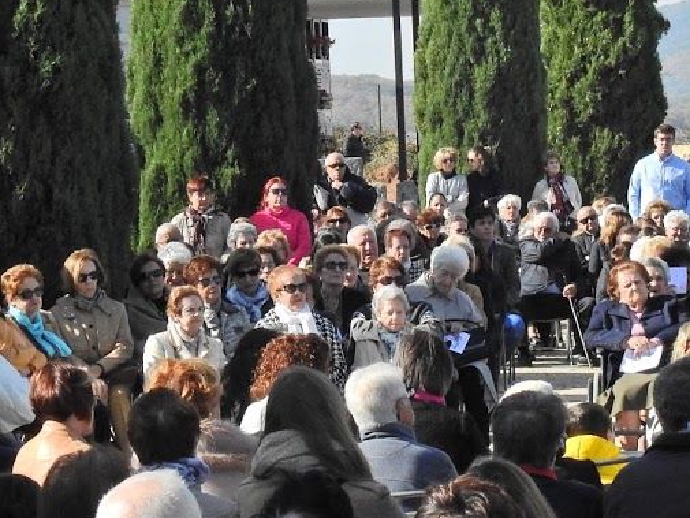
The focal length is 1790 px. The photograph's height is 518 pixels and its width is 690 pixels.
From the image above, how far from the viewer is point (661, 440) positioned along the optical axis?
232 inches

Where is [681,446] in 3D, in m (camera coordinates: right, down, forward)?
(1.10, 0.62, 5.85)

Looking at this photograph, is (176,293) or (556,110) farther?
(556,110)

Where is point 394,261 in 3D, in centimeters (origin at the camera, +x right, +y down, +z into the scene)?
(30, 2, 1089)

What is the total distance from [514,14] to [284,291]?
13.7 metres

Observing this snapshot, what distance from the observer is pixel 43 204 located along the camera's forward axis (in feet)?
36.9

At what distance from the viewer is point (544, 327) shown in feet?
53.7

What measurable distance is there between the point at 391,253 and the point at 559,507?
5968 mm

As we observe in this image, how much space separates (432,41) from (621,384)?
14565 mm

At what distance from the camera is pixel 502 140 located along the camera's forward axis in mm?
22402

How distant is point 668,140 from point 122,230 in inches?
263

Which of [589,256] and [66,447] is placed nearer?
[66,447]

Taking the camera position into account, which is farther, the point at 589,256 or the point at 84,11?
the point at 589,256

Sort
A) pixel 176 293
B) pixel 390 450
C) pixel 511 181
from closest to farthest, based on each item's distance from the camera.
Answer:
pixel 390 450 → pixel 176 293 → pixel 511 181

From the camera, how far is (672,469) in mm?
5771

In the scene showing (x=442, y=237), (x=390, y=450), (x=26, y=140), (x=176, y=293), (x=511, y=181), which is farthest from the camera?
(x=511, y=181)

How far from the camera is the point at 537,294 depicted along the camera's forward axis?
47.0ft

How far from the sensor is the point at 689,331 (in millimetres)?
8121

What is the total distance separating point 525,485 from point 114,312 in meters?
5.45

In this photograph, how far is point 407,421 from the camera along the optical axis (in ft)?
21.8

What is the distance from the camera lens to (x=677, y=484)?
5.73 m

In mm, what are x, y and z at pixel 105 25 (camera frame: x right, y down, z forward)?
(-1567, -1534, 11801)

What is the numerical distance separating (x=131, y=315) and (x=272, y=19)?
20.6ft
